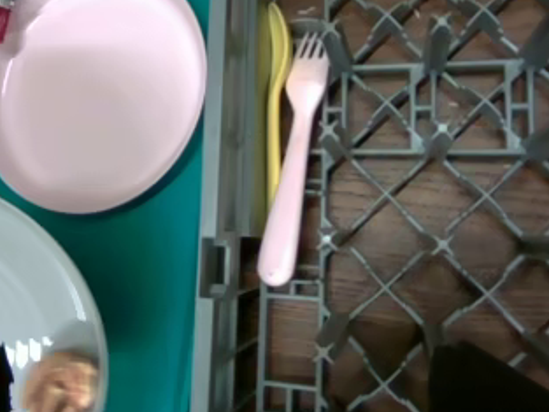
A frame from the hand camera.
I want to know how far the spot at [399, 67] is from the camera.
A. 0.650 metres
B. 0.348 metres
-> B. 0.348 metres
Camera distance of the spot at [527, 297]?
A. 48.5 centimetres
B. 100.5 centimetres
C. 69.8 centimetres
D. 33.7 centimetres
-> D. 33.7 centimetres
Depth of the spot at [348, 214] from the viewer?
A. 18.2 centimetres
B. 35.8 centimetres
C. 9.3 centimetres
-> B. 35.8 centimetres
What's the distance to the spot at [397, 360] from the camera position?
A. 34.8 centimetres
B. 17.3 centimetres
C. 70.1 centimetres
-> A. 34.8 centimetres
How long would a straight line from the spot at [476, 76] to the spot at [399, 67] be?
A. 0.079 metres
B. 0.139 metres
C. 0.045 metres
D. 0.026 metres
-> C. 0.045 metres
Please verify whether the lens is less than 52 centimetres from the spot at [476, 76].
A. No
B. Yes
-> B. Yes
